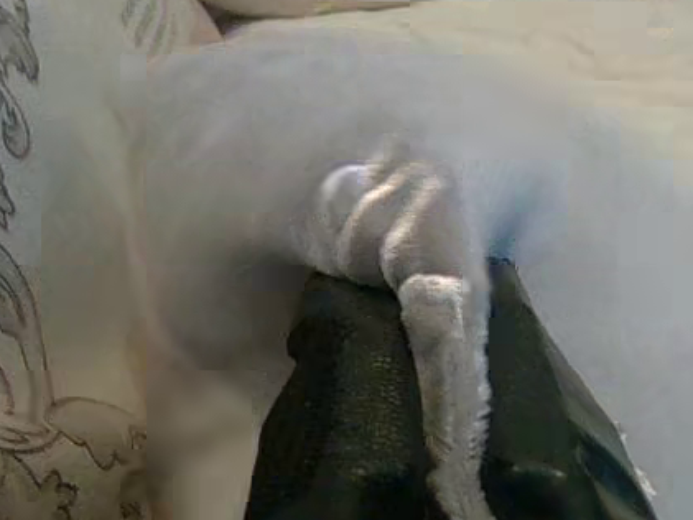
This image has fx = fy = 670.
<question>Tell me how far it is between the point at column 137, row 30 and the point at column 56, row 219. Answer in meters.</question>
<answer>~0.268 m</answer>
<question>Which is the more faraway one, the point at column 437, row 341 or the point at column 517, row 40?</question>
<answer>the point at column 517, row 40</answer>
<question>Does the camera see the point at column 170, row 10 from a shorter distance than the point at column 66, row 486?</question>
<answer>no</answer>
